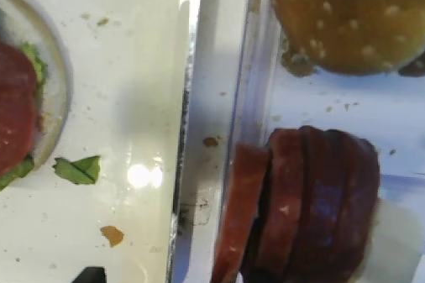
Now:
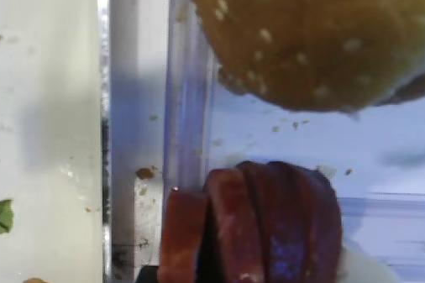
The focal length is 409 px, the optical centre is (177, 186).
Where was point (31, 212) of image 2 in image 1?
[114, 168]
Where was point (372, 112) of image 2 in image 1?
[418, 99]
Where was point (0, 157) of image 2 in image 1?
[95, 119]
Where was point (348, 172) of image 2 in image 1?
[392, 152]
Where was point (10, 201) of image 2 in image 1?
[99, 157]
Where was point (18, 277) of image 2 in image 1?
[97, 224]
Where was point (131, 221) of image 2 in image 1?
[195, 183]
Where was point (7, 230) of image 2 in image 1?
[93, 182]
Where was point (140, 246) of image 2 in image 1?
[200, 206]
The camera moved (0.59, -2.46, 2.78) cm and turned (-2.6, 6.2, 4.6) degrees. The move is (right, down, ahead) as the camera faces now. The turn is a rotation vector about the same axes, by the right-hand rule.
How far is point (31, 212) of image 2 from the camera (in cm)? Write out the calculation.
In image 1: (114, 168)
Lens distortion: small
Without the rotation = (114, 168) rotated by (2.6, -6.2, -4.6) degrees = (65, 156)
Disparity in y = 156 - 212 = -56 px
Pixels from centre = 156 - 186 = -30 px
Depth = (focal length × move down - pixels from centre × move ahead) / disparity = (409 × (-2.46) - (-30) × 2.78) / (-56) = (-1006.14 - (-83.4)) / (-56) = -922.74 / (-56) = 16.5 cm
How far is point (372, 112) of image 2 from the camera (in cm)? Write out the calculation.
In image 1: (418, 99)
Lens distortion: small
Without the rotation = (418, 99) rotated by (2.6, -6.2, -4.6) degrees = (356, 68)
Disparity in y = 68 - 112 = -44 px
Pixels from centre = 68 - 186 = -118 px
Depth = (focal length × move down - pixels from centre × move ahead) / disparity = (409 × (-2.46) - (-118) × 2.78) / (-44) = (-1006.14 - (-328.04)) / (-44) = -678.1 / (-44) = 15.4 cm
